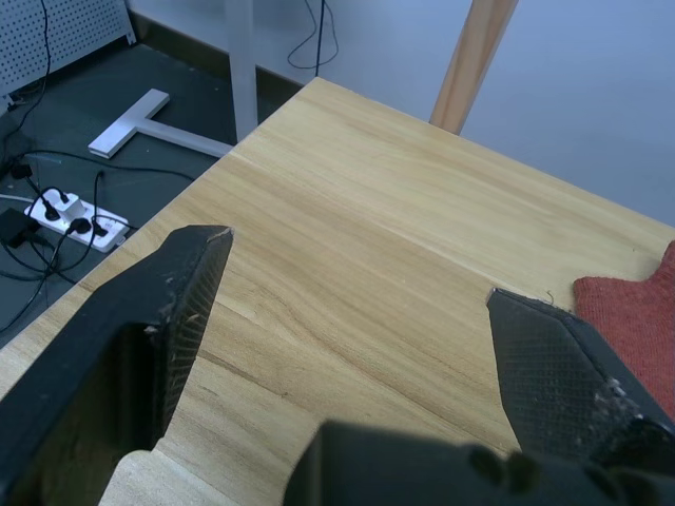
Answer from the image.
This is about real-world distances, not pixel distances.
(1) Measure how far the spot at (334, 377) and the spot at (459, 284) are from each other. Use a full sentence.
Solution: Between the spot at (334, 377) and the spot at (459, 284), the distance is 8.1 cm.
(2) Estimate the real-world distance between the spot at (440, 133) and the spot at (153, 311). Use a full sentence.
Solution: The straight-line distance between the spot at (440, 133) and the spot at (153, 311) is 27.3 cm.
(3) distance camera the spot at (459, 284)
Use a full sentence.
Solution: The z-distance from the camera to the spot at (459, 284) is 21.6 cm.
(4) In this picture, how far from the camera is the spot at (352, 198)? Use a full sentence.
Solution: From where the picture was taken, the spot at (352, 198) is about 26.0 cm away.
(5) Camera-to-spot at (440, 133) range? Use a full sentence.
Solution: Looking through the camera, the spot at (440, 133) is about 29.8 cm away.
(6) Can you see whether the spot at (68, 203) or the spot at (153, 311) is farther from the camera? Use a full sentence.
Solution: Comparing the spot at (68, 203) with the spot at (153, 311), the object at greater depth is the spot at (68, 203).
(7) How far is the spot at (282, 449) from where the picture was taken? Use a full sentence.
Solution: In this image, the depth of the spot at (282, 449) is roughly 16.8 cm.
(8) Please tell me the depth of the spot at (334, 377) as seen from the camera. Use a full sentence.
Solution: The estimated depth of the spot at (334, 377) from the camera is 18.7 cm.
